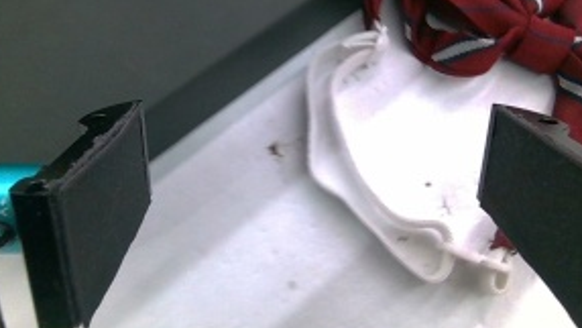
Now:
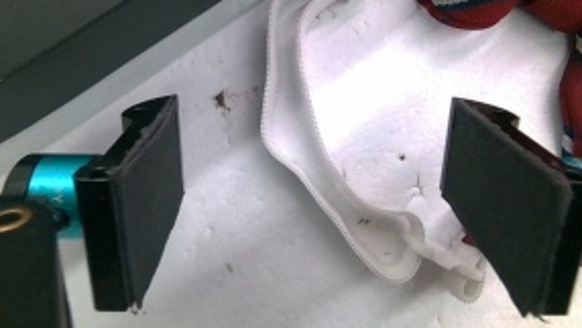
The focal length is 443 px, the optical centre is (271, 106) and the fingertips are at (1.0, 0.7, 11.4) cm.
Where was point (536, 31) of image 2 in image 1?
[524, 76]
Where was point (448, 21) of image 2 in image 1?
[448, 71]
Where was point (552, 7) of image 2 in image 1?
[530, 54]
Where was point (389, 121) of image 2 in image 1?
[415, 155]
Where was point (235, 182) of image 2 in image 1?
[290, 213]
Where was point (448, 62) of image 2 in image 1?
[456, 105]
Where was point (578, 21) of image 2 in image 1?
[554, 62]
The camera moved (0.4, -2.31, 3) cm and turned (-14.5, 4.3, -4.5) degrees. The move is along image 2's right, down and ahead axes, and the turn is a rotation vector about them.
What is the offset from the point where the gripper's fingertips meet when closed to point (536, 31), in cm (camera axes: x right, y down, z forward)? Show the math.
In image 1: (524, 76)
Lens distortion: small
With the camera's turn undone = (524, 76) rotated by (14.5, -4.3, 4.5) degrees = (497, -18)
Disparity in y = -18 − 31 = -49 px
Pixels from centre = -18 − 106 = -124 px
Depth = (focal length × move down − pixels from centre × move ahead) / disparity = (443 × (-2.31) − (-124) × 3) / (-49) = (-1023.33 − (-372)) / (-49) = -651.33 / (-49) = 13.3 cm
Right of the camera = (x − centre x) × depth / focal length = (536 − 271) × 13.3 / 443 = 8.0 cm
Down from the camera = (y − centre y) × depth / focal length = (31 − 106) × 13.3 / 443 = -2.3 cm
From the fingertips = (right, down, depth) − fingertips = (8.0, -2.3, 13.3) − (1.0, 0.7, 11.4) = (7.0, -3.0, 1.9) cm
Between the fingers? no
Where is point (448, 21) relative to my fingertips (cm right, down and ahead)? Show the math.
In image 1: (448, 71)
Lens distortion: small
With the camera's turn undone = (448, 71) rotated by (14.5, -4.3, 4.5) degrees = (425, -31)
Disparity in y = -31 − 21 = -52 px
Pixels from centre = -31 − 106 = -137 px
Depth = (focal length × move down − pixels from centre × move ahead) / disparity = (443 × (-2.31) − (-137) × 3) / (-52) = (-1023.33 − (-411)) / (-52) = -612.33 / (-52) = 11.8 cm
Right of the camera = (x − centre x) × depth / focal length = (448 − 271) × 11.8 / 443 = 4.7 cm
Down from the camera = (y − centre y) × depth / focal length = (21 − 106) × 11.8 / 443 = -2.3 cm
From the fingertips = (right, down, depth) − fingertips = (4.7, -2.3, 11.8) − (1.0, 0.7, 11.4) = (3.7, -3.0, 0.4) cm
Between the fingers? no
